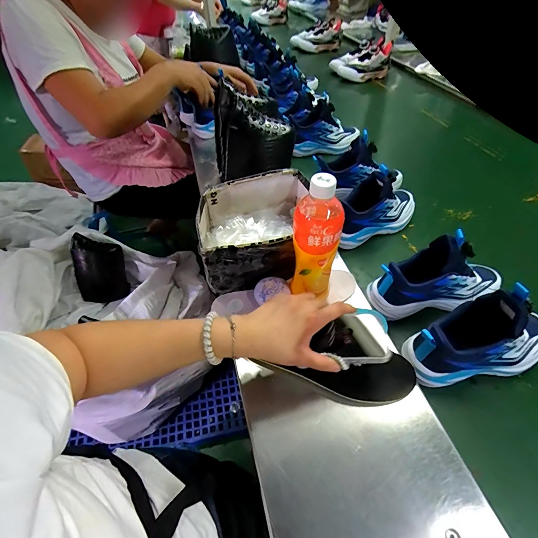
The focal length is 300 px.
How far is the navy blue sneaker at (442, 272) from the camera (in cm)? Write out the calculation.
Opposite edges: (369, 301), (474, 254)
Real size across the view ≈ 18.6 cm
Apparent size = √((474 - 369)² + (301 - 254)²) = 115 px
Distance from the camera = focal length · real size / apparent size = 300 · 18.6 / 115 = 48.5 cm
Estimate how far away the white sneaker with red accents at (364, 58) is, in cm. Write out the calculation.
Opposite edges: (330, 68), (392, 41)
Real size across the view ≈ 29.4 cm
Apparent size = √((392 - 330)² + (68 - 41)²) = 68 px
Distance from the camera = focal length · real size / apparent size = 300 · 29.4 / 68 = 129.7 cm
